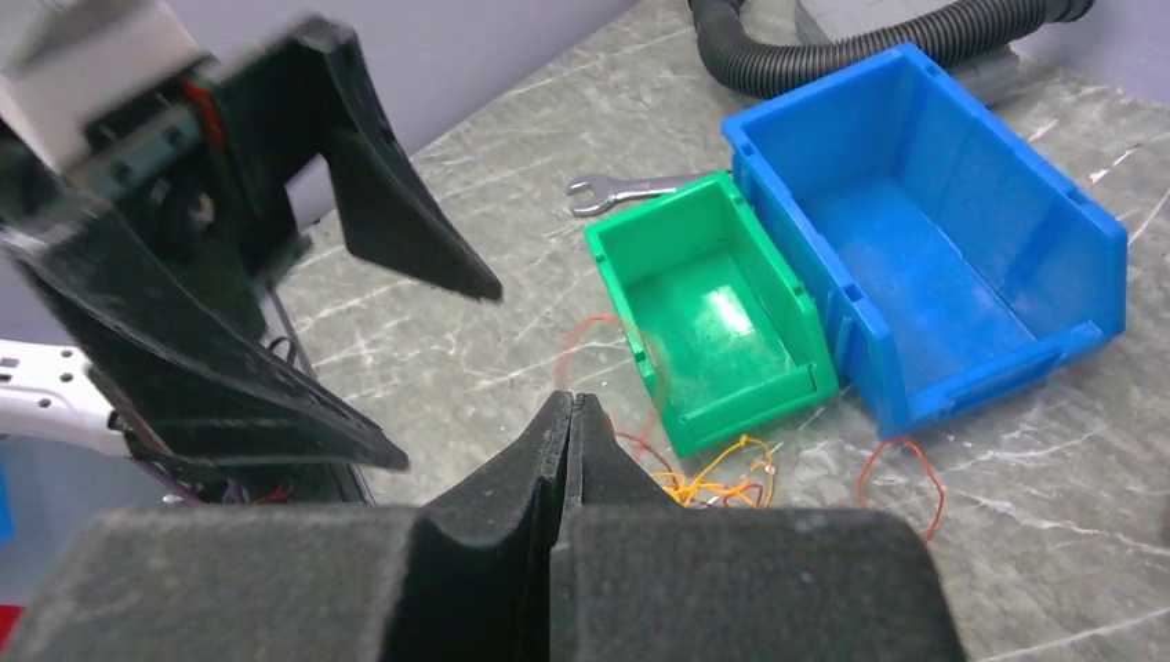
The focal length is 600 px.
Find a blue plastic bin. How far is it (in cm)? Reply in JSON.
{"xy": [952, 251], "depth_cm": 46.4}
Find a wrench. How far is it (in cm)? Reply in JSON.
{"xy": [611, 192], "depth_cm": 57.4}
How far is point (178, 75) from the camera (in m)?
0.176
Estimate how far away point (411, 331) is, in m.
0.557
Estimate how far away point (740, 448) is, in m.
0.432
